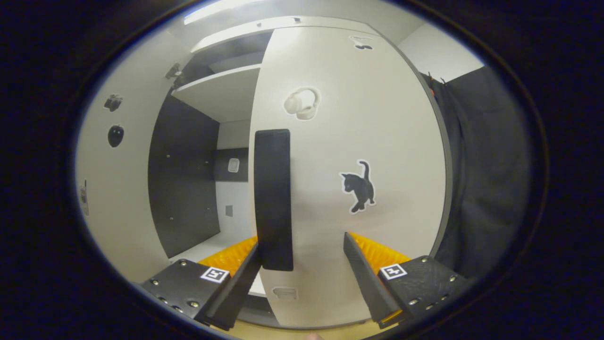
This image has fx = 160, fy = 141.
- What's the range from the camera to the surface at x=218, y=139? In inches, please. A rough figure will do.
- Around 18 inches.
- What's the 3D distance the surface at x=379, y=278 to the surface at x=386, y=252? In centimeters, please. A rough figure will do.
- The distance is about 4 centimeters.
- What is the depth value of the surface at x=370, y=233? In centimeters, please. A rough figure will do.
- 15 centimeters or so.
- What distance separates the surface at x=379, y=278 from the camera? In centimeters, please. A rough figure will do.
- Estimated at 6 centimeters.
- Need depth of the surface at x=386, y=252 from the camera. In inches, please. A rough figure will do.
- 4 inches or so.
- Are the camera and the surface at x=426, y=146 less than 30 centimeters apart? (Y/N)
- Y
